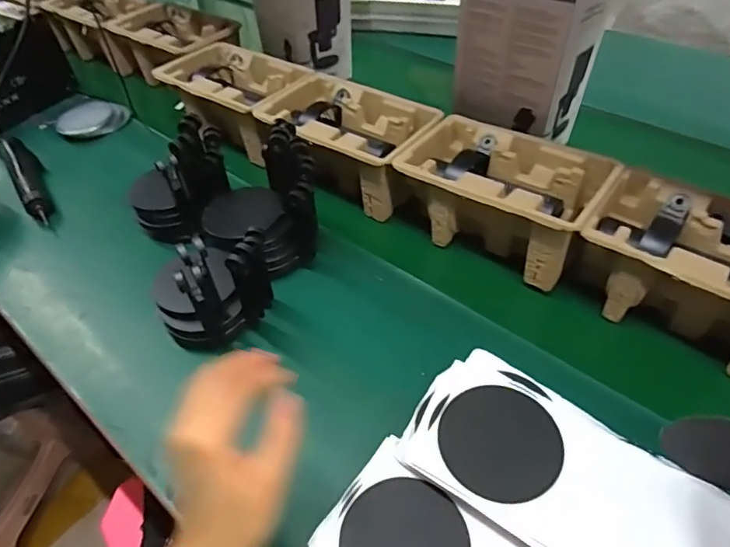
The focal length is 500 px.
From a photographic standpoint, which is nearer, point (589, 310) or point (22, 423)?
point (589, 310)

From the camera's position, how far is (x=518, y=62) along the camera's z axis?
26.18 inches

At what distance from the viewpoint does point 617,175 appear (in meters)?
0.564

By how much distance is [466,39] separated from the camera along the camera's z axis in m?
0.691

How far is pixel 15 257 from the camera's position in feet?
2.164

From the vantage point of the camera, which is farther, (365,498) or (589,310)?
(589,310)

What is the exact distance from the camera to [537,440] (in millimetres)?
399

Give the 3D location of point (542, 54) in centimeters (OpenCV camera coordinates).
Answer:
(22.3, -27.6, 63.8)

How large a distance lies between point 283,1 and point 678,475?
84.7 centimetres

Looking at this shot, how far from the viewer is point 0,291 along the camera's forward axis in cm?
61.8

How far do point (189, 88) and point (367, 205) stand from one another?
13.04 inches

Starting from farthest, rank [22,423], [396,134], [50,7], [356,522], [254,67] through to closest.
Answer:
[22,423], [50,7], [254,67], [396,134], [356,522]

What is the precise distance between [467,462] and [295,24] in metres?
0.768

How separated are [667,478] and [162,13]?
1.068m

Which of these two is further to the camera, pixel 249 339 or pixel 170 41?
pixel 170 41

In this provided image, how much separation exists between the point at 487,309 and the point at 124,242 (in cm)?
52.2

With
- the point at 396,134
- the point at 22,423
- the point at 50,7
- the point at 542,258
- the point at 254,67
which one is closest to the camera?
the point at 542,258

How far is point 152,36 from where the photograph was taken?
0.865 metres

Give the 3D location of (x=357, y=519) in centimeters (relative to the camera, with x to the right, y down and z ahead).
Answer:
(-0.6, 19.0, 38.9)

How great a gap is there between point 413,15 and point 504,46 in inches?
19.36

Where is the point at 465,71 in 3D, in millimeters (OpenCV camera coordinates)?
(141, -285, 711)

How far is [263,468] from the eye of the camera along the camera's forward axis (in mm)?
322

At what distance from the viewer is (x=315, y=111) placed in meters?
0.689
